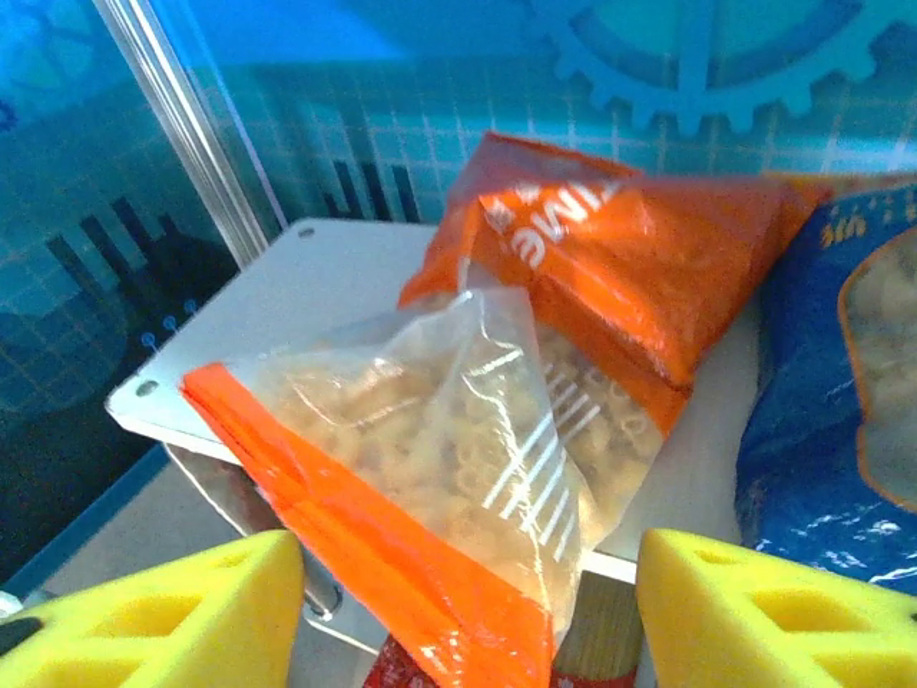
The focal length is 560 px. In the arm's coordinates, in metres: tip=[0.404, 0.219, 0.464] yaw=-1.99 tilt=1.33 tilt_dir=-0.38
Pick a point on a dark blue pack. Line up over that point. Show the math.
Dark blue pack: at (826, 479)
Going straight down, the gripper lands at: (512, 686)
Gap right in the image ≈ 0.092 m
Gap up in the image ≈ 0.047 m
Image right, in the arm's axes = (cos(yaw), sin(yaw)) = (cos(-1.99), sin(-1.99)) = (-0.407, -0.913)
Image up, in the arm's axes = (-sin(yaw), cos(yaw)) = (0.913, -0.407)
Move = gap right × image right + gap up × image up = 0.092 × (-0.407, -0.913) + 0.047 × (0.913, -0.407) = (0.005, -0.103) m
New position = tip + move = (0.404, 0.219) + (0.005, -0.103) = (0.409, 0.116) m
Length of the move = √(0.005² + (-0.103)²) = 0.103 m
Lined up before the move (within 0.02 m)? 0.103 ≥ 0.02, so no
